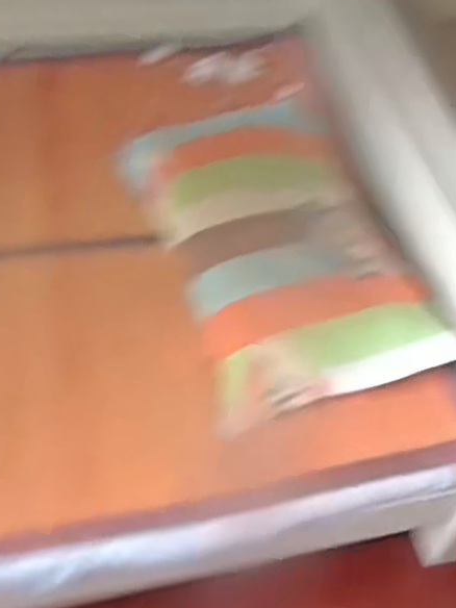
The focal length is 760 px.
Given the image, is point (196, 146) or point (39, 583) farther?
point (196, 146)

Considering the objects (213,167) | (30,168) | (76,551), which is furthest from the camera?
(30,168)

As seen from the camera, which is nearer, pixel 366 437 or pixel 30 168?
pixel 366 437

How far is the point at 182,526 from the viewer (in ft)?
3.69

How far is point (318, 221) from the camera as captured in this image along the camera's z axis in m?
1.36

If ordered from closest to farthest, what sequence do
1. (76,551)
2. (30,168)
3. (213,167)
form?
(76,551) → (213,167) → (30,168)

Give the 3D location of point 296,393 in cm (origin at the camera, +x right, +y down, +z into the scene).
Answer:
(10.6, 13.8, 116.8)

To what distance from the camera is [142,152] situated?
1558 millimetres

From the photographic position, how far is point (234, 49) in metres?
1.75

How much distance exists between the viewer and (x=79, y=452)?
1.24 metres

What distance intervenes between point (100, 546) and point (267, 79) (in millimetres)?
1125

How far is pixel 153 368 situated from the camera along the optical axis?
129.4cm

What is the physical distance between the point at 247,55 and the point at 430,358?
90.7 centimetres

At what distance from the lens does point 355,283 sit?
132.4 cm

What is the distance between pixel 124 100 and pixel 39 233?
402 mm

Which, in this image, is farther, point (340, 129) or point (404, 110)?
point (340, 129)

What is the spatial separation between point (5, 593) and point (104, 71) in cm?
113.3

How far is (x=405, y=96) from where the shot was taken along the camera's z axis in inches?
52.32

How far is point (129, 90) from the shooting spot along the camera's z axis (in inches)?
68.80

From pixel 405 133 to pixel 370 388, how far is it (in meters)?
0.48

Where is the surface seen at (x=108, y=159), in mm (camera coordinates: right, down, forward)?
(-258, -314, 1675)

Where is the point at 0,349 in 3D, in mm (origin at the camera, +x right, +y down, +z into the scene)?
(-369, 74, 1262)

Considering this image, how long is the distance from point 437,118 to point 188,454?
707mm
